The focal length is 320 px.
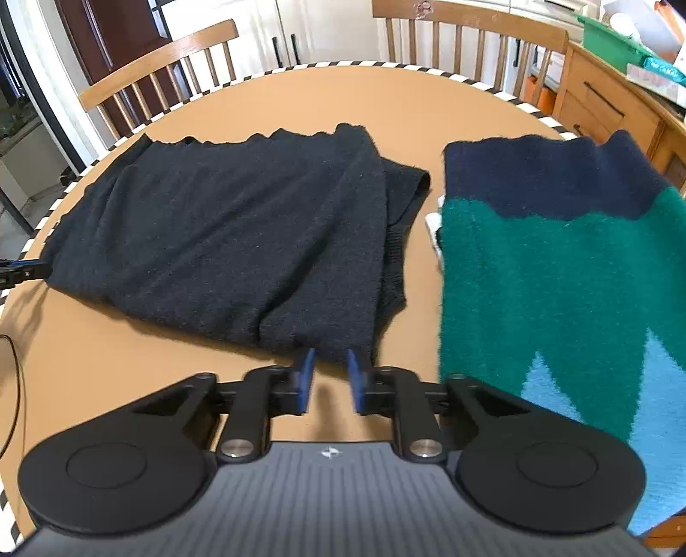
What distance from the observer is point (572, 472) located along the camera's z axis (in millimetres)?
42

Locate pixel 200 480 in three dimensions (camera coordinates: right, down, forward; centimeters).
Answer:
(-2.5, 3.3, 4.6)

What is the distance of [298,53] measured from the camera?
997mm

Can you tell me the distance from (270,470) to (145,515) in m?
0.025

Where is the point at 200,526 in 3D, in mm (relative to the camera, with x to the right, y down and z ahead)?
(-22, 36, 37)

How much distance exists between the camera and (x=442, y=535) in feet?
0.120

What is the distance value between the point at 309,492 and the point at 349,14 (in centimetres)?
130.3

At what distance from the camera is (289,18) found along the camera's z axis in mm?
864

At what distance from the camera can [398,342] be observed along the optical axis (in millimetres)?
202

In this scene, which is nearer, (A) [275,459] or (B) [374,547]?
(B) [374,547]

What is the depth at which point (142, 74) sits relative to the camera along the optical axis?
61.6cm

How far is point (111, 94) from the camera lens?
600 mm

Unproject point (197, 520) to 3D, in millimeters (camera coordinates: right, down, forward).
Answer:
(-23, 36, 38)

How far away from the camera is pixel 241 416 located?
0.070m

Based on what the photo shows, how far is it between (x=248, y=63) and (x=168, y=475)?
1408mm

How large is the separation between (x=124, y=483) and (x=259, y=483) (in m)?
0.025

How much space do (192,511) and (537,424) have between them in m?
0.072

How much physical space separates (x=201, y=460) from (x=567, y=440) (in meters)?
0.075

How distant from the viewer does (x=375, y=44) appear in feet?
3.107
